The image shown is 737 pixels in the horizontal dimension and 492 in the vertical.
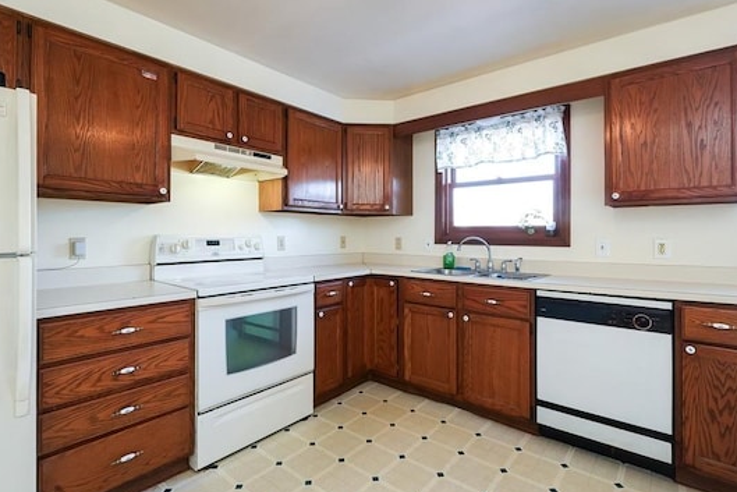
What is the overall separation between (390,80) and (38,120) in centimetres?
217

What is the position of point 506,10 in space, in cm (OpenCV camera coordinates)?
(72, -122, 202)

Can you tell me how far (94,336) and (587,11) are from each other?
112 inches

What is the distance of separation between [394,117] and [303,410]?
2.44m

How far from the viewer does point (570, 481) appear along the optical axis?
6.21 ft

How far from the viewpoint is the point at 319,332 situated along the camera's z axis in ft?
8.75

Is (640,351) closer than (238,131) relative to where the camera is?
Yes

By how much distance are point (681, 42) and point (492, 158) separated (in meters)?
1.21

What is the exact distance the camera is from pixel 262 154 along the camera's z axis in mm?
2578

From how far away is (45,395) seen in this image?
4.90ft

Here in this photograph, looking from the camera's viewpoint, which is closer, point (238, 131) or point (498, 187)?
point (238, 131)

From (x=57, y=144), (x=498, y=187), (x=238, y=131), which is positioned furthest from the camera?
(x=498, y=187)

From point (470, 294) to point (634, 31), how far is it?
180 cm

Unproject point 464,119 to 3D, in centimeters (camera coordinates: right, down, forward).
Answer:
(72, -95, 291)

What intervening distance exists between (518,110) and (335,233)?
5.97 feet

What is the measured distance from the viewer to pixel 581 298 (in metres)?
2.13

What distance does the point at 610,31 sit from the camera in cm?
224

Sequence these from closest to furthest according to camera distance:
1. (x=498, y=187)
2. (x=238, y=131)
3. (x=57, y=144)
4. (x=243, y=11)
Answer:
(x=57, y=144)
(x=243, y=11)
(x=238, y=131)
(x=498, y=187)

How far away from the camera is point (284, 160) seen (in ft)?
9.10

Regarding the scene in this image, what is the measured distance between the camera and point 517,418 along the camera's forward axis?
7.83 ft

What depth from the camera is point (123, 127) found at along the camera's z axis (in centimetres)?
195

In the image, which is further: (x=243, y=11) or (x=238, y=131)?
(x=238, y=131)

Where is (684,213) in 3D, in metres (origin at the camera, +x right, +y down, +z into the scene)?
(1.85, -0.19, 2.26)
